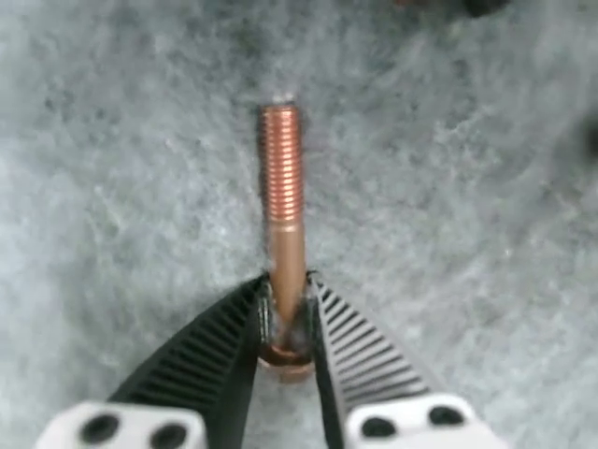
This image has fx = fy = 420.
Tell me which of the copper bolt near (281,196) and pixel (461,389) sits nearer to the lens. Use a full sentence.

In the comparison between the copper bolt near (281,196) and pixel (461,389), the closer to the camera is the copper bolt near (281,196).

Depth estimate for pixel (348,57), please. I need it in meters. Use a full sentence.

Pixel (348,57) is at a depth of 0.085 m.

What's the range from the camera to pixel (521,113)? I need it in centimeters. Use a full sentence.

Pixel (521,113) sits 8.8 cm from the camera.

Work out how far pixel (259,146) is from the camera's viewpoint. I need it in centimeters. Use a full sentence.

Pixel (259,146) sits 9.4 cm from the camera.

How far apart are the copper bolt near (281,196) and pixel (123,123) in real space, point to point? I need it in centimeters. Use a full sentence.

The vector from the copper bolt near (281,196) to pixel (123,123) has a length of 3.8 cm.

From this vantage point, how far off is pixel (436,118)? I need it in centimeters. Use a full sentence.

In camera coordinates, pixel (436,118) has a depth of 8.9 cm.

